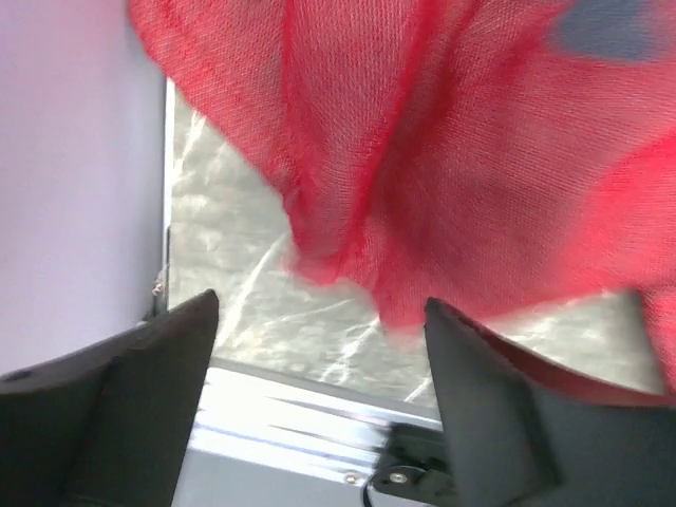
So how far away from us is pixel 21,392 in this picture?
Around 6.1 cm

Is pixel 511,204 more than 29 cm from where the picture was taken? (yes/no)
No

Q: distance between pixel 21,392 and pixel 419,150?
Around 17.0 cm

Say whether pixel 96,321 sits closer to the lens than pixel 486,356 does. (yes/no)
No

Pixel 614,326 — depth?
Around 24.7 cm

From the camera, how far is pixel 542,326?
Around 25.2 cm

Pixel 614,326 and pixel 511,204: distance?
Around 12.7 cm

What's the depth of pixel 419,150 in this frame?
Around 19.1 cm

